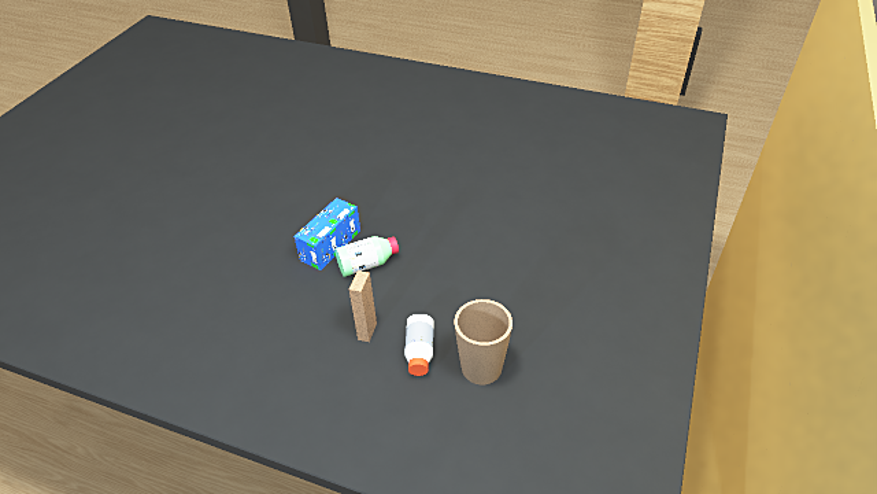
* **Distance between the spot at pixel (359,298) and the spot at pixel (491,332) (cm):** 20.7 cm
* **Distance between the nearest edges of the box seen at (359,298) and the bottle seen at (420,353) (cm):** 5.4 cm
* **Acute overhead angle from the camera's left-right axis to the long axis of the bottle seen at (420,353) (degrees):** 89 deg
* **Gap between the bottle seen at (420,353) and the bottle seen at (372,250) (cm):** 14.4 cm
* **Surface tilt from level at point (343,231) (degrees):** 89 deg
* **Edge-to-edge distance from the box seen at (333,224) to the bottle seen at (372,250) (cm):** 1.4 cm
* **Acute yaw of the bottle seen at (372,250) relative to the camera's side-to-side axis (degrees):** 24 deg
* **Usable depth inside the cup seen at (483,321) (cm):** 10.8 cm
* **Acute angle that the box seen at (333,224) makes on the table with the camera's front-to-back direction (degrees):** 34 deg
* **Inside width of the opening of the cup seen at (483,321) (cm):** 7.4 cm
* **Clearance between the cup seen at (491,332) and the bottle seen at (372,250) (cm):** 23.2 cm
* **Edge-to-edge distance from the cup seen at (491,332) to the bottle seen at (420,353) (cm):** 4.2 cm
